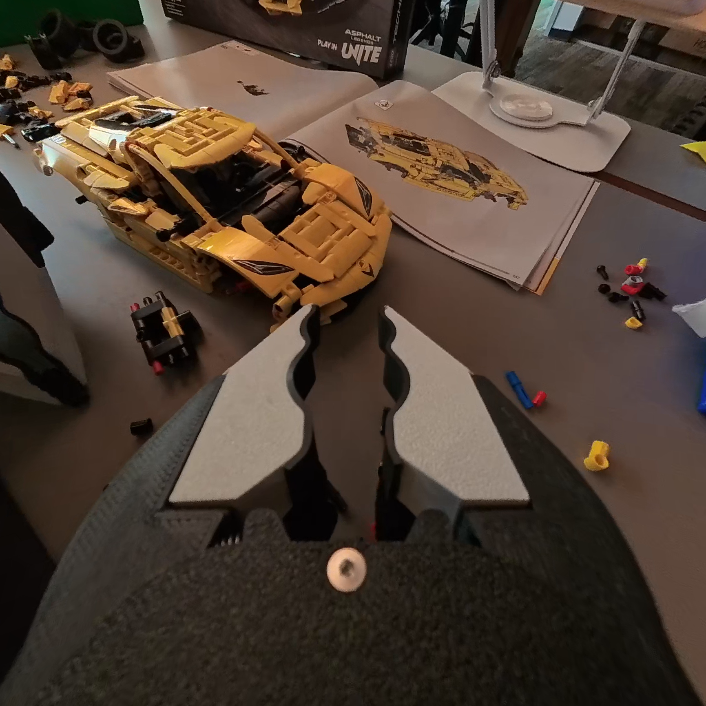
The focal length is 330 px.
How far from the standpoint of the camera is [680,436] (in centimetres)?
19.1

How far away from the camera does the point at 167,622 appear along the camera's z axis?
0.045 meters

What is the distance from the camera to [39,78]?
366mm

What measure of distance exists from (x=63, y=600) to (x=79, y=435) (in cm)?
15.6

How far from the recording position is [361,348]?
21.0 cm

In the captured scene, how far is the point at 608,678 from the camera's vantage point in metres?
0.041

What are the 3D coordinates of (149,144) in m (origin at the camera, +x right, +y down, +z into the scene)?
(-0.125, -0.128, 0.197)

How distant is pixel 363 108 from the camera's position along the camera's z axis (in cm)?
33.3

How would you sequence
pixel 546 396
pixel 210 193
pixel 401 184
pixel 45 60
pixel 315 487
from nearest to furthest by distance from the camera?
pixel 315 487
pixel 546 396
pixel 210 193
pixel 401 184
pixel 45 60

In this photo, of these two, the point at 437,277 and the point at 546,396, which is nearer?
the point at 546,396

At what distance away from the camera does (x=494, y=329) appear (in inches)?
8.82

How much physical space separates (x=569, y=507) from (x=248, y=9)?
0.650 metres

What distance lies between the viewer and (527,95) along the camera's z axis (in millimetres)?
403

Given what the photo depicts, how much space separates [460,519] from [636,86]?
3455 mm

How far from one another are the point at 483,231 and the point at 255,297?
0.644 ft

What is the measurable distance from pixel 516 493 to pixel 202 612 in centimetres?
5.6

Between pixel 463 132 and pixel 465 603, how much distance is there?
41.3 centimetres

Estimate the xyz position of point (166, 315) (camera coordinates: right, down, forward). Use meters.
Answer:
(-0.111, -0.023, 0.196)

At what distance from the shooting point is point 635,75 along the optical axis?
232.4 centimetres

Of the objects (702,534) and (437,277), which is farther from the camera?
(437,277)

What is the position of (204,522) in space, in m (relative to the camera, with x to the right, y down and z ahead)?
(-0.027, 0.030, 0.060)

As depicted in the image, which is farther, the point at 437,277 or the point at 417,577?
the point at 437,277

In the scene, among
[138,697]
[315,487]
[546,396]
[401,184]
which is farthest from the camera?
[401,184]
